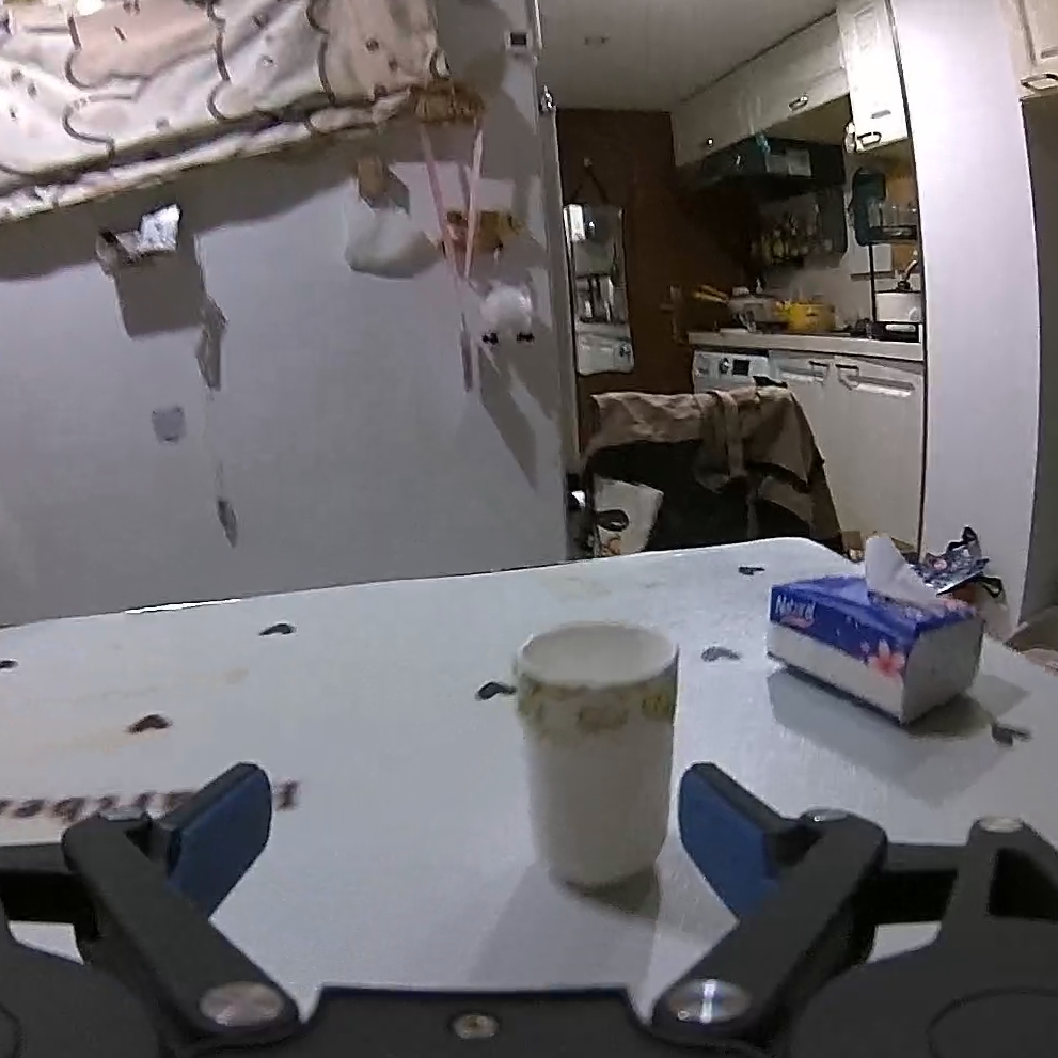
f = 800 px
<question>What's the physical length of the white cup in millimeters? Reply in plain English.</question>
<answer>close to 113mm</answer>
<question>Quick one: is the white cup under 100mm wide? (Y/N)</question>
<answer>Y</answer>
